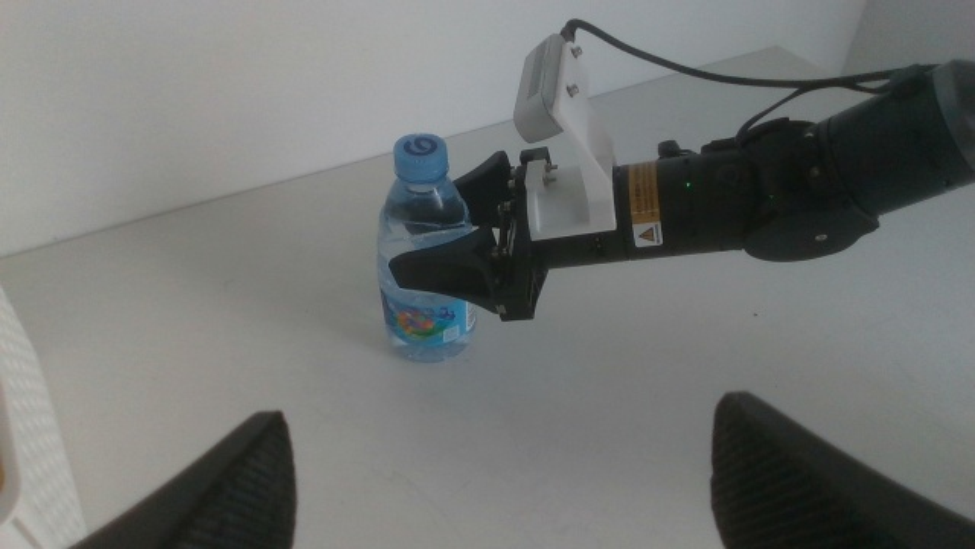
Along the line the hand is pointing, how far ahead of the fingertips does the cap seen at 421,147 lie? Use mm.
291
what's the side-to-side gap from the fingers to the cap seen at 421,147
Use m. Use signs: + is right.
-0.041
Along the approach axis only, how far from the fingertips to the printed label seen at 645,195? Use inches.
9.3
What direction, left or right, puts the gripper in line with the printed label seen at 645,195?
right
